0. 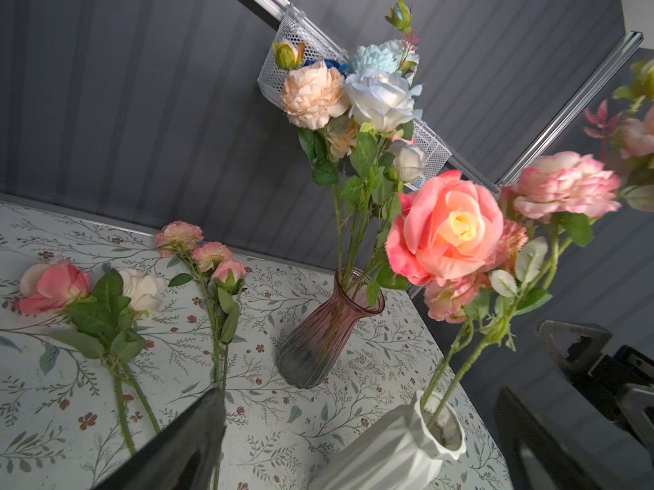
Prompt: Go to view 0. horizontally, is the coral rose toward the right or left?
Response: right

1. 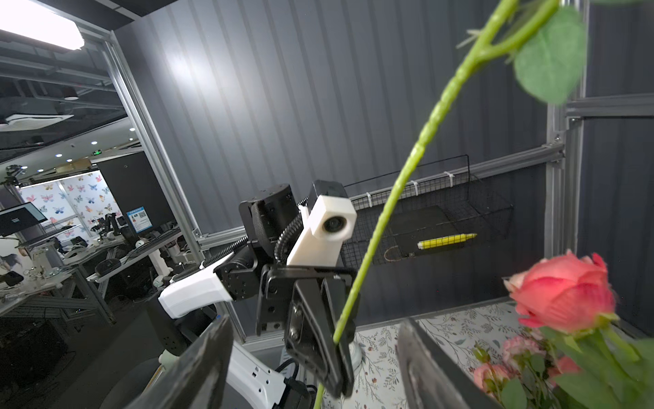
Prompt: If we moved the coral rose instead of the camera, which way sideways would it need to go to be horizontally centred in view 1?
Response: left

